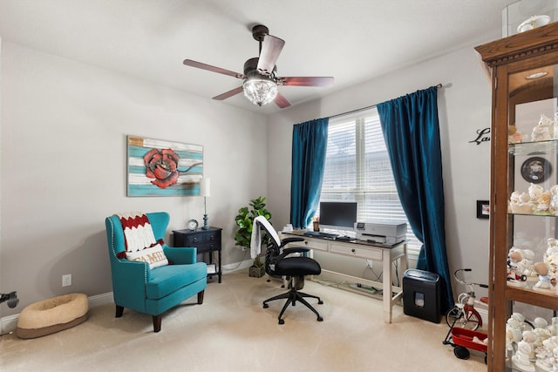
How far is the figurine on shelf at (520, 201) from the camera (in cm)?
121.6
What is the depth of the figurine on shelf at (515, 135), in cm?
123.8
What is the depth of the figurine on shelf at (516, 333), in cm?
122.9
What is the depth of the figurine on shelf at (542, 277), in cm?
118.4
